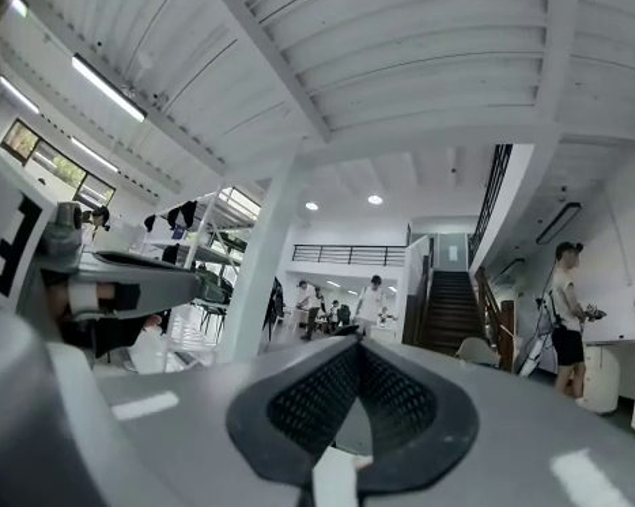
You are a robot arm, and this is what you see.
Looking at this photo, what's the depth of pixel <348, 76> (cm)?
131 centimeters
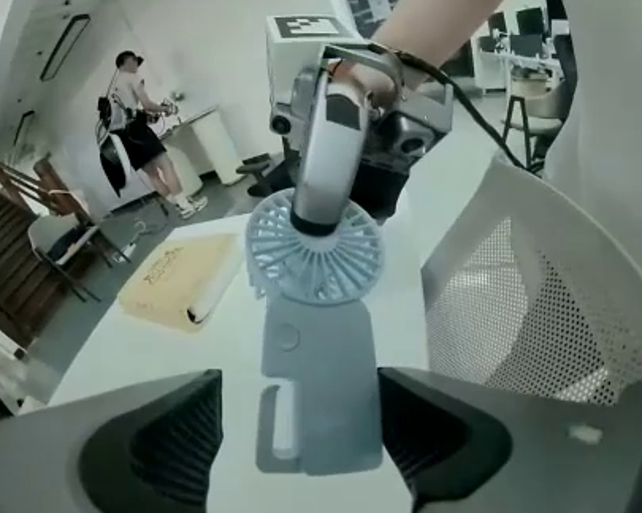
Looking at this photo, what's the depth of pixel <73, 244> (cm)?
127 centimeters
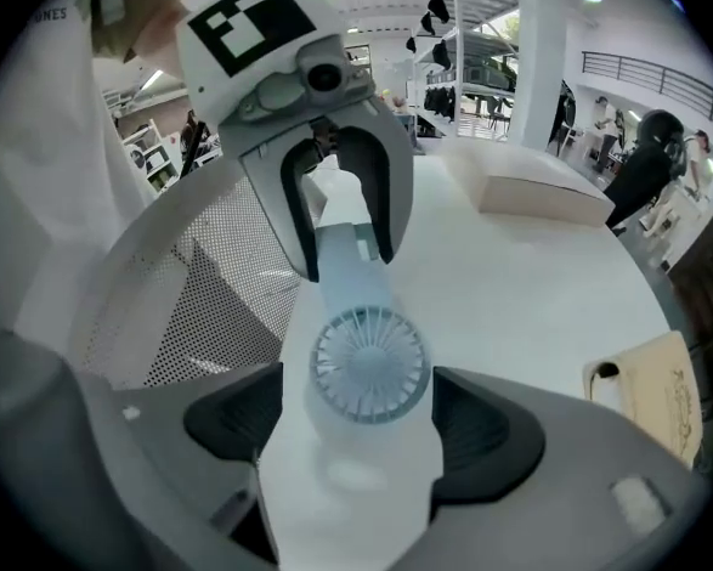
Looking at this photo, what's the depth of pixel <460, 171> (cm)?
27 centimeters
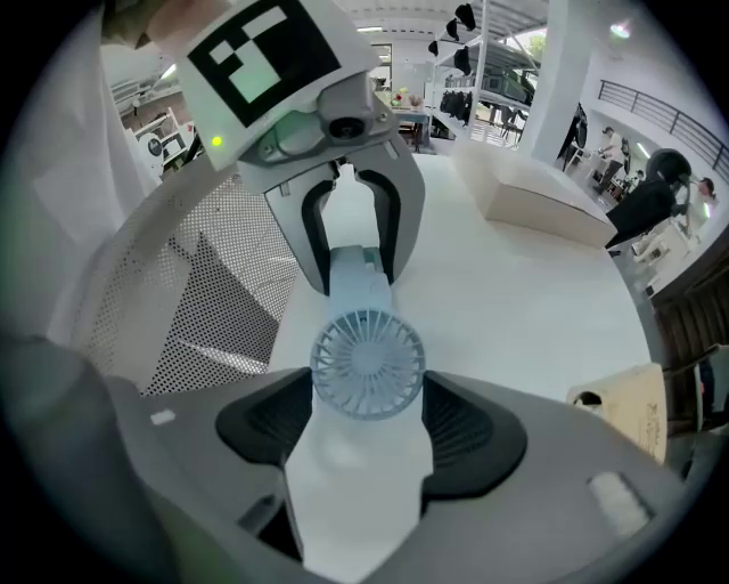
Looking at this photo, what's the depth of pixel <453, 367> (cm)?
13 centimeters
